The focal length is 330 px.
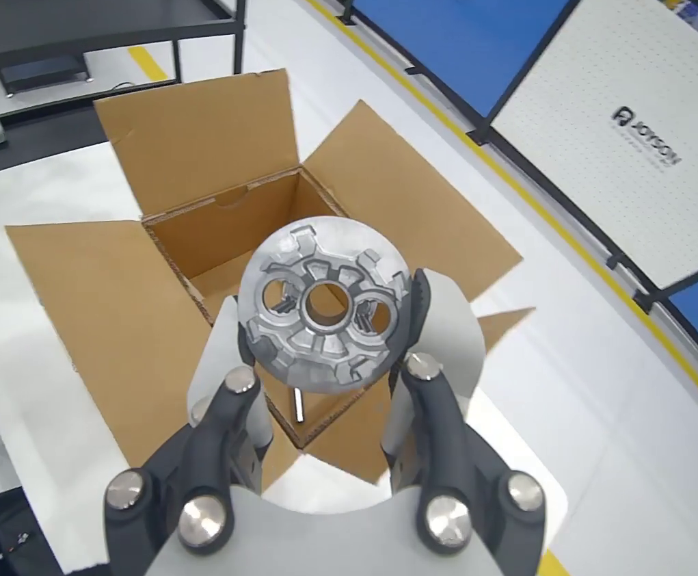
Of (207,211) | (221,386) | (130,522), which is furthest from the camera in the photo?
(207,211)

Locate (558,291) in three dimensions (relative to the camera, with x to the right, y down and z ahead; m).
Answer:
(1.100, 0.029, 1.747)

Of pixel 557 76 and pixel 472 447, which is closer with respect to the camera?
pixel 472 447

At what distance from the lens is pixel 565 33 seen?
1.64m

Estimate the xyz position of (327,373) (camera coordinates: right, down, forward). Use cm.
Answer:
(-0.7, 2.8, 10.6)

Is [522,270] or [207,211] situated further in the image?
[522,270]

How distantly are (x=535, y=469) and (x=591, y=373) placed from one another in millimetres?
1331

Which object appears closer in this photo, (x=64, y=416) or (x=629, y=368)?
(x=64, y=416)

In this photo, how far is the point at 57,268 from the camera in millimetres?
263

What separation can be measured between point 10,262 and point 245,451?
573 mm

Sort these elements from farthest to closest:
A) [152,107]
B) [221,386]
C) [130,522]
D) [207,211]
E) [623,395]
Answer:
[623,395], [207,211], [152,107], [221,386], [130,522]

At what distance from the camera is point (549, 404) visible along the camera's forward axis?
139.7 centimetres

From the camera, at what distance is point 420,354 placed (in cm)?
8.7

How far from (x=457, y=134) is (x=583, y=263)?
112.9 cm

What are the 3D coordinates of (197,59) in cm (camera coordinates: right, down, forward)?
(-76.8, -114.5, 158.5)

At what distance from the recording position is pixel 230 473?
6.9cm

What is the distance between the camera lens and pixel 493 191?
2008 mm

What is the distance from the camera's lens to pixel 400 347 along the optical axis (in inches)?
4.07

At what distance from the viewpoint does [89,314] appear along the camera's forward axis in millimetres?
258

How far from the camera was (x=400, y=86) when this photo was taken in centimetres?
227.5

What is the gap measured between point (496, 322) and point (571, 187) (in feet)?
7.29

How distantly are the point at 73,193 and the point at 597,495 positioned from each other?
1.87 metres

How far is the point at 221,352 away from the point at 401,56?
9.490ft
